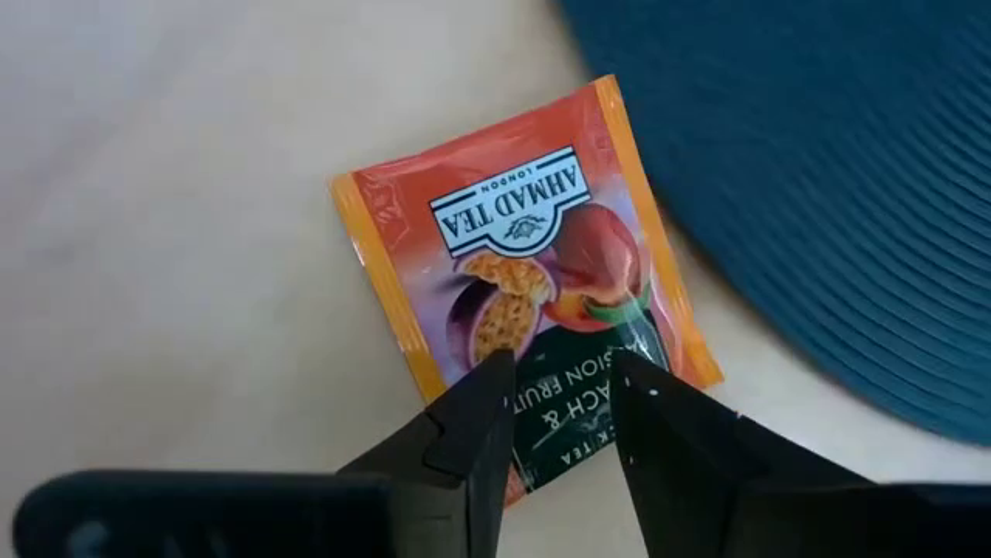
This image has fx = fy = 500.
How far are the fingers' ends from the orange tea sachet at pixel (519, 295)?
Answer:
1.8 centimeters
